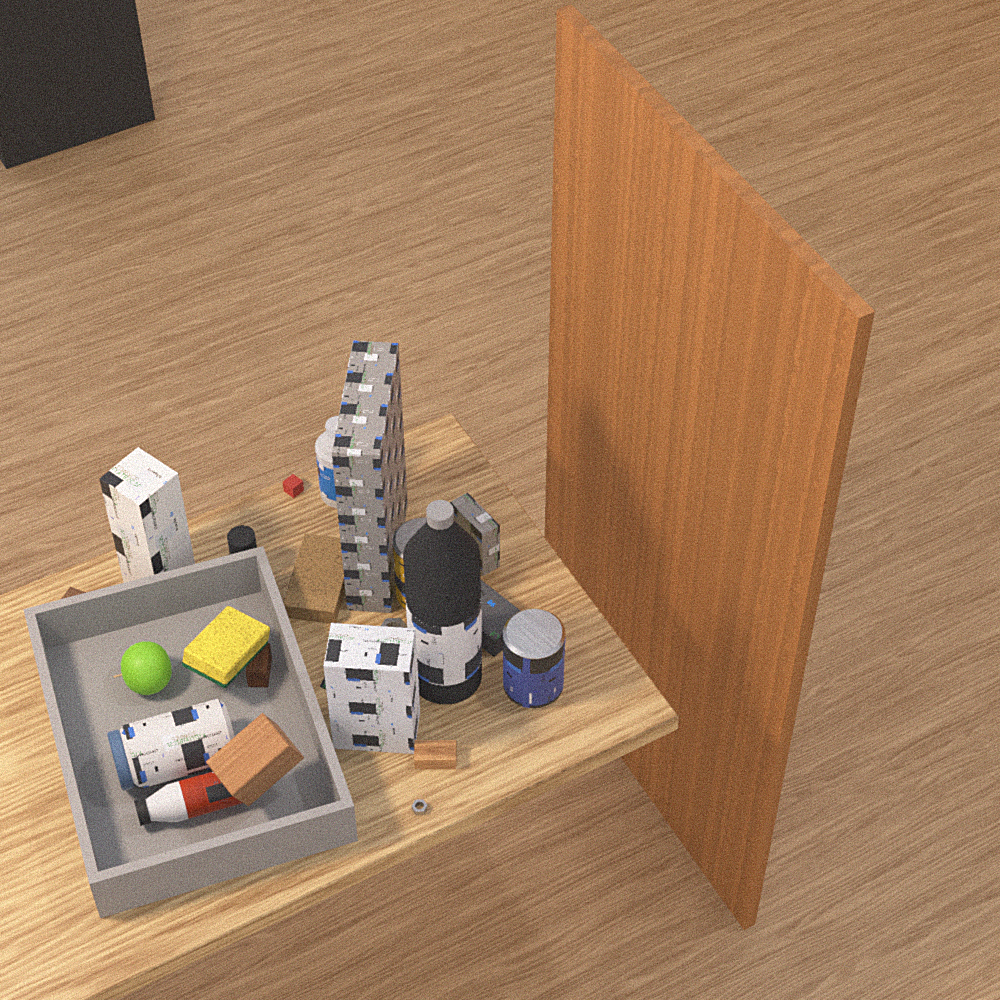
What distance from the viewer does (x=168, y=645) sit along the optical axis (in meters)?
2.44

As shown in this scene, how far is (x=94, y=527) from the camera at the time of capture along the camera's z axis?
3422 millimetres

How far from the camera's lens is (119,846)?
2247 millimetres

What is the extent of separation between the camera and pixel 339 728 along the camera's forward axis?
7.558 ft

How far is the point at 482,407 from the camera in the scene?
3610 millimetres

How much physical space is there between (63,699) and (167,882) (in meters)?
0.31

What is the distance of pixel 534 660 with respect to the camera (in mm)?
2296

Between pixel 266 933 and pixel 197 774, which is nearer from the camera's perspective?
pixel 197 774

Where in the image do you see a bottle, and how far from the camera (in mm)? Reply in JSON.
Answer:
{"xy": [444, 606], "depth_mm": 2233}

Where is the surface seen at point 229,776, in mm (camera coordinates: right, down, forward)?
(-302, 309, 2192)

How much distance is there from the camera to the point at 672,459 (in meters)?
2.50

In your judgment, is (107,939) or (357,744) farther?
(357,744)

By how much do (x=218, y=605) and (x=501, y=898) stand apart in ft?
2.46

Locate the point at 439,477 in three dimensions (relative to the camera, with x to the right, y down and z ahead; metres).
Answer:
(-0.081, -0.030, 2.620)

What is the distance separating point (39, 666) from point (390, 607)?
1.426 feet

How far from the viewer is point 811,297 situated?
2030 mm

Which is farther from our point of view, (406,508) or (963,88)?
(963,88)

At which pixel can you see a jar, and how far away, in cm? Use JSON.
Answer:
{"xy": [169, 744], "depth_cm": 225.4}

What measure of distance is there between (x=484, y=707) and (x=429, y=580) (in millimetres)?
244
